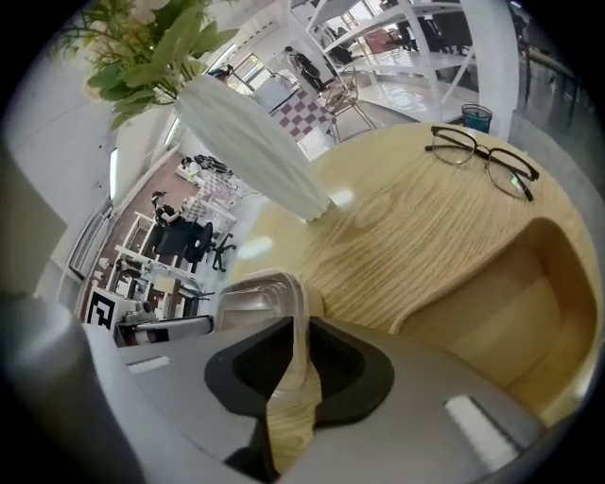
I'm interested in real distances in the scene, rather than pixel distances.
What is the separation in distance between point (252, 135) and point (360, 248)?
0.158 m

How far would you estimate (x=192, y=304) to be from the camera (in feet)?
4.918

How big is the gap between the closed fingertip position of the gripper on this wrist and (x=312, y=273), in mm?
78

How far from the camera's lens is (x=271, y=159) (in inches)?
5.10

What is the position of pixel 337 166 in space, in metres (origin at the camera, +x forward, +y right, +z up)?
(0.228, 0.062, 0.140)

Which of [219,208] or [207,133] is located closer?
[207,133]

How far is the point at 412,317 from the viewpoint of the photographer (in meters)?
0.096

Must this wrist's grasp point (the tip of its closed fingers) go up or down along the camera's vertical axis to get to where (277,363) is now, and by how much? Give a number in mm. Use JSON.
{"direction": "down", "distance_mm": 25}

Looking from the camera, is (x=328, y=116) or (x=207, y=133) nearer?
(x=207, y=133)

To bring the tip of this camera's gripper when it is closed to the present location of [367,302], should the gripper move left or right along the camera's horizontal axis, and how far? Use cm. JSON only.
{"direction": "right", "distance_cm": 7.1}

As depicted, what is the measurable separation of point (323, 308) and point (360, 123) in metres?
2.135

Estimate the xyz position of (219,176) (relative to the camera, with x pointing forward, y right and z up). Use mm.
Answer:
(2360, -1584, 1353)

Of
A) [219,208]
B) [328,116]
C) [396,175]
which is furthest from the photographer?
[219,208]

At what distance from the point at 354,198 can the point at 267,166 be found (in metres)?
0.119

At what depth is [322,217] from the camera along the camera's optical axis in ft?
0.669

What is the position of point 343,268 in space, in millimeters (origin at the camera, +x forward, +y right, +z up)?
(156, 47, -25)

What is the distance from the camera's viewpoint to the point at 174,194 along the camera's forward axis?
3493mm

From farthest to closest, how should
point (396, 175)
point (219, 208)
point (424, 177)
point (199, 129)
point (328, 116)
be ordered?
point (219, 208) > point (328, 116) > point (396, 175) > point (424, 177) > point (199, 129)

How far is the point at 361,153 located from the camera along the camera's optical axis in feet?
0.671

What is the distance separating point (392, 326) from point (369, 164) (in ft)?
0.704

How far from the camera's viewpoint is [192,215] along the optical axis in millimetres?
2050

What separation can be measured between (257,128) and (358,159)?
17.0 centimetres

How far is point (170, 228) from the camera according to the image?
1659 mm

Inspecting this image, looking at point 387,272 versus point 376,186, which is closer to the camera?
point 387,272

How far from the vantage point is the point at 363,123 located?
4.398ft

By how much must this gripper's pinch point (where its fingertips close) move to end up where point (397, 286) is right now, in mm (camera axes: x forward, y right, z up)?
(9, 95, 15)

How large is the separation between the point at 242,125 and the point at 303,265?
0.172 m
